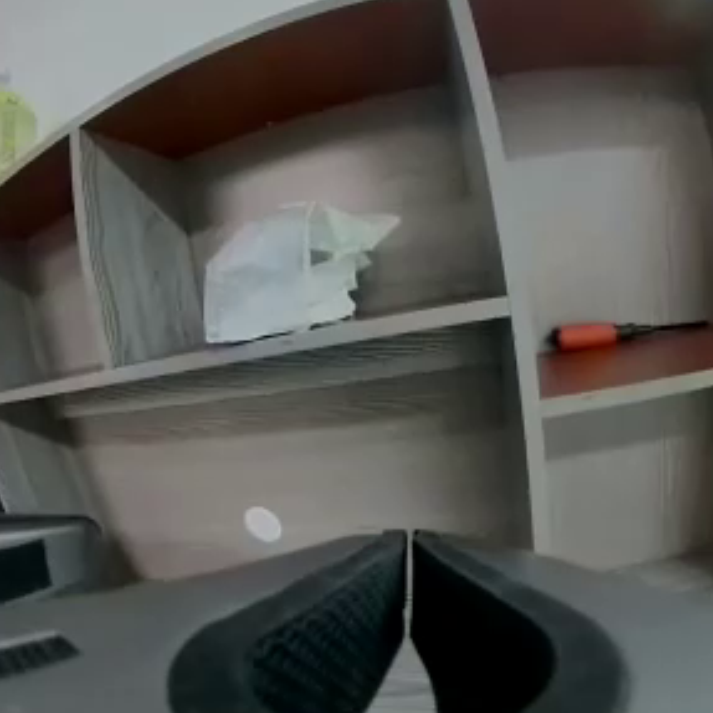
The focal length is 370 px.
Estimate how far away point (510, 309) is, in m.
0.210
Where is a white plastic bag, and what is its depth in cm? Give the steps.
Position in the image: (289, 269)
Endpoints: (288, 208), (312, 327)
Apparent size = √((312 - 288)² + (327 - 208)²) = 121 px
True size ≈ 7.5 cm
Depth = focal length · true size / apparent size = 370 · 7.5 / 121 = 22.9 cm
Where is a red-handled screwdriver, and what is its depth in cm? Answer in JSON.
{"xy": [577, 334], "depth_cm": 31.7}
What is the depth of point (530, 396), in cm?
21.8
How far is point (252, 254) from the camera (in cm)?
21.0
